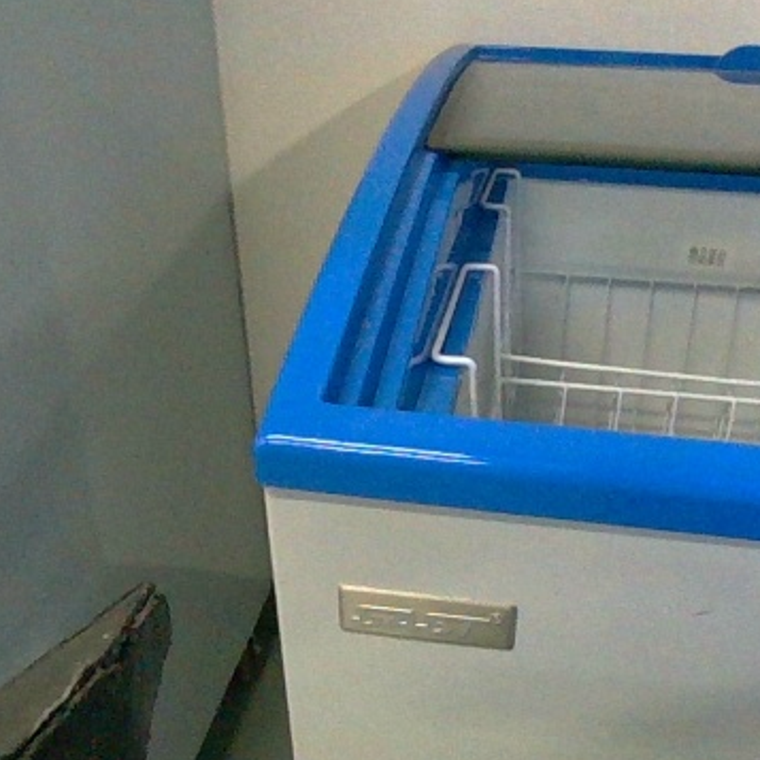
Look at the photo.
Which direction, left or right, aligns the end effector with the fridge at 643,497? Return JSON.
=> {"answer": "right"}
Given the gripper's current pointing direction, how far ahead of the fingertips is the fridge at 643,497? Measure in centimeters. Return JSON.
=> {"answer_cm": 16.1}
